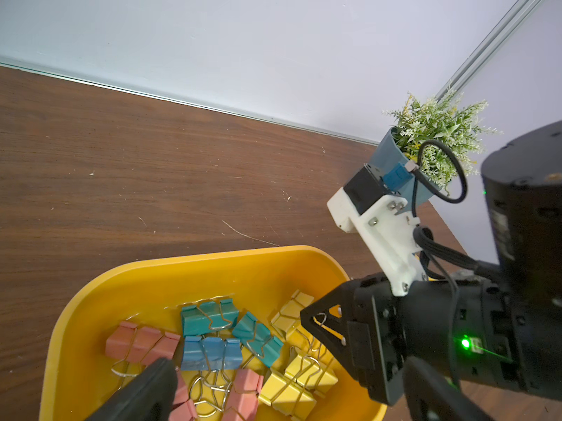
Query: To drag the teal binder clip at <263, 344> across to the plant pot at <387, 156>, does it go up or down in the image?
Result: up
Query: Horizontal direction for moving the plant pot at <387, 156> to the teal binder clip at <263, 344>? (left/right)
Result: left
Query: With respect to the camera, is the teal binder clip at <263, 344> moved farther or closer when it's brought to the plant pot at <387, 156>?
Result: farther
